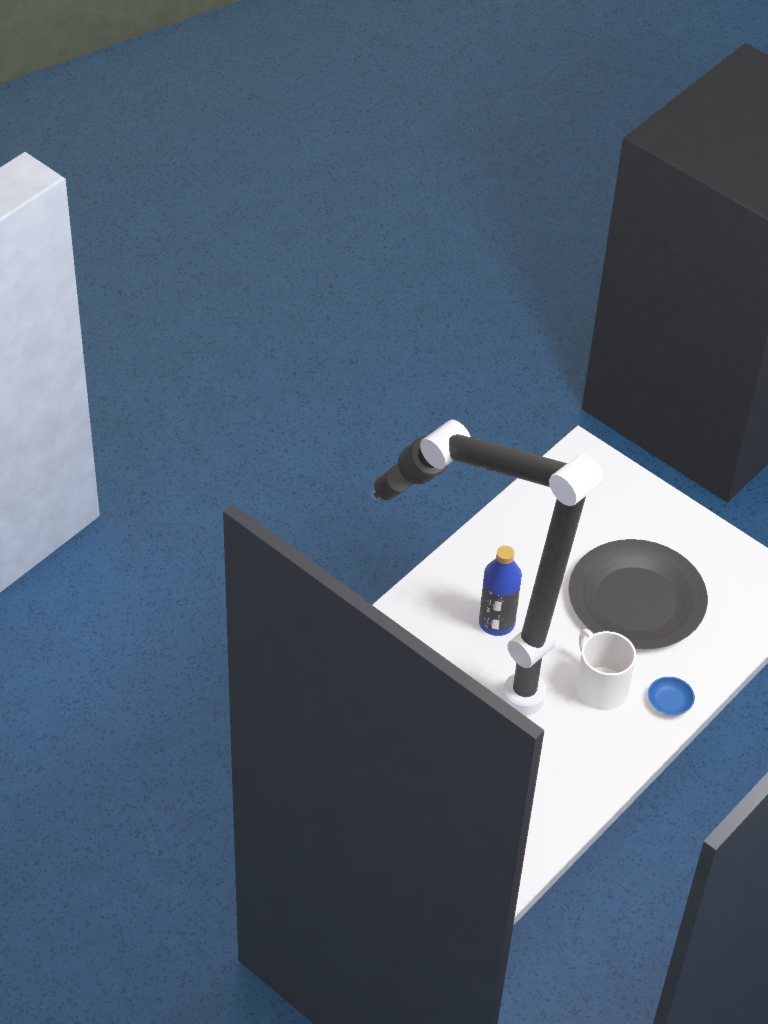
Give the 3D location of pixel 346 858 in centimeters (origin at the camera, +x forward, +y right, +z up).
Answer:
(364.0, -6.2, -57.7)

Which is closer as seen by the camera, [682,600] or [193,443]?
[682,600]

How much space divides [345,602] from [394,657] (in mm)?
105

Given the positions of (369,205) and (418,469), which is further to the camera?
(369,205)

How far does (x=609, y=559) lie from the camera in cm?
387.7

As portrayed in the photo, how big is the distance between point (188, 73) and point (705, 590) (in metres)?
2.787

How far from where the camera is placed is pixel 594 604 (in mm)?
3817

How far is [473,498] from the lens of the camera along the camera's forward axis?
5.056 meters

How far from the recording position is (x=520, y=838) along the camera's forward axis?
318.2 centimetres

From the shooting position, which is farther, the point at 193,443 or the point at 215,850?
the point at 193,443

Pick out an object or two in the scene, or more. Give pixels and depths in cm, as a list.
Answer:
- mug (604, 669): 373.1 cm
- bowl (671, 695): 370.1 cm

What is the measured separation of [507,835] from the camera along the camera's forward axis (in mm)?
3202

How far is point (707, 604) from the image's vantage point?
380.9 cm

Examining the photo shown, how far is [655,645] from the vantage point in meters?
3.749

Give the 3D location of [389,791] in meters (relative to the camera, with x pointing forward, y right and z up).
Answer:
(3.385, 0.009, -0.433)

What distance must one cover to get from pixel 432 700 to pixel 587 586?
78.5 centimetres

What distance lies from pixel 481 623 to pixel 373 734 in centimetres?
52.1

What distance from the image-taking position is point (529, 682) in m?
3.618
